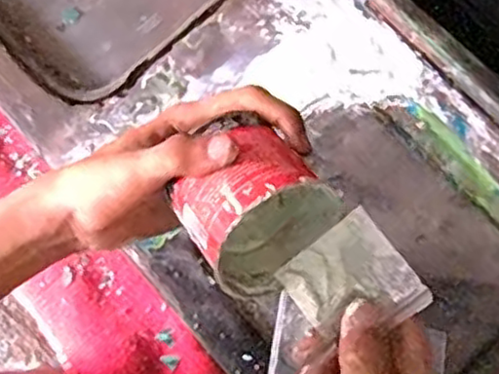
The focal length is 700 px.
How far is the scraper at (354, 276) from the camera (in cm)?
32.9
